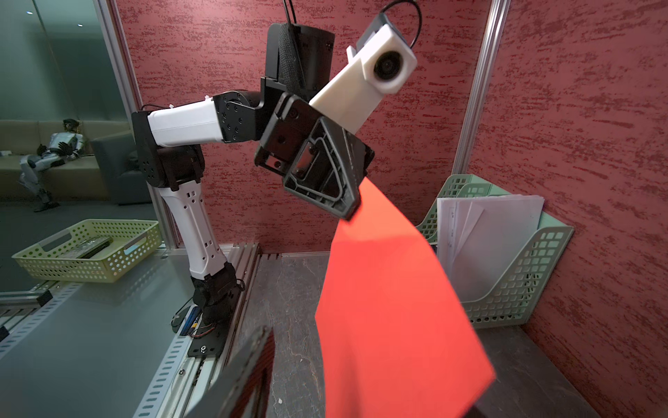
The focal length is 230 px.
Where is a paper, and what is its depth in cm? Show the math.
Position in the image: (483, 241)
Edge pixels: (490, 196), (491, 289)
Size in pixels = sqrt((491 - 490)^2 + (289 - 196)^2) = 93 px
True size: about 21.8 cm
Depth = focal length * true size / size in pixels = 230 * 21.8 / 93 = 53.9 cm
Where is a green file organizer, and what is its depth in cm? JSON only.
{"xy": [506, 307], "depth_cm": 57.2}
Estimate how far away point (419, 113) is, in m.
0.754
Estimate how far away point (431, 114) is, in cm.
75.9
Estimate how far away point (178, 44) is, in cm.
62.9
